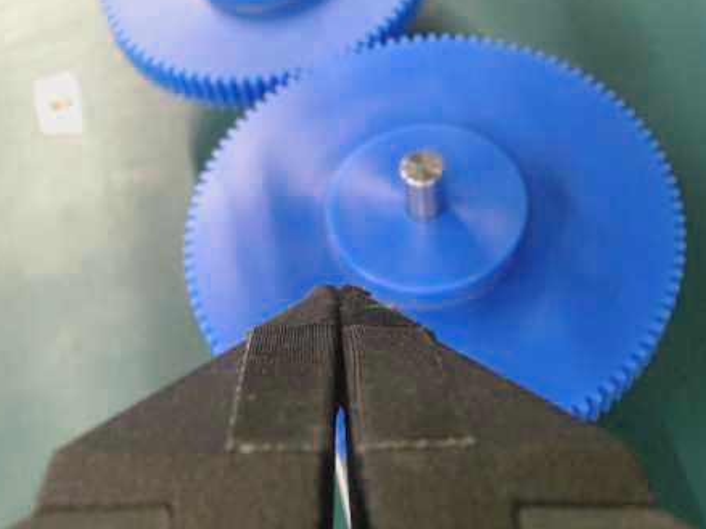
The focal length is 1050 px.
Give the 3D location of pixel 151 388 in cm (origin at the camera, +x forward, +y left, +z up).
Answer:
(33.5, 6.5, -4.0)

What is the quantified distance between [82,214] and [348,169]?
4.74 inches

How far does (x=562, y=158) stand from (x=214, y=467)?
230 millimetres

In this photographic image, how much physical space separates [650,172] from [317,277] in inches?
3.89

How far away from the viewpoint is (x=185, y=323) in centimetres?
34.6

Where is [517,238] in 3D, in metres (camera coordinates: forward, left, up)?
(0.284, -0.044, 0.007)

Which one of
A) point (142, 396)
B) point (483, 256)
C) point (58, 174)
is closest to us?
point (483, 256)

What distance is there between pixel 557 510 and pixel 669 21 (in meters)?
0.337

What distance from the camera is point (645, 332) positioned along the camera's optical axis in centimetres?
27.5

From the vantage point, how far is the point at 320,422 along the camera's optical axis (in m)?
0.109

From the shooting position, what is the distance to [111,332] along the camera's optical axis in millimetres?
347

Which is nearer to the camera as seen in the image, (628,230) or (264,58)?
(628,230)

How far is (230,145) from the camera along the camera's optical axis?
0.318 meters

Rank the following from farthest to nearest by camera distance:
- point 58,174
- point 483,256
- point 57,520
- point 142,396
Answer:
point 58,174 > point 142,396 > point 483,256 > point 57,520

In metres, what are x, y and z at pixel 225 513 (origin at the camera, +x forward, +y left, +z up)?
(0.084, 0.010, -0.020)

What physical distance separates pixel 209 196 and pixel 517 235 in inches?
3.61

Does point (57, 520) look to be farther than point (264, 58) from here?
No

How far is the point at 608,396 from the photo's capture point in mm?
269

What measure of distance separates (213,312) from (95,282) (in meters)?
0.083

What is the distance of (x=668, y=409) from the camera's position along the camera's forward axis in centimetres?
31.2

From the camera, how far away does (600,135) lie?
306 millimetres

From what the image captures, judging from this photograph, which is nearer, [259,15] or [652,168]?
[652,168]

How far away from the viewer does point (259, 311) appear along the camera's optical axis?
11.46 inches
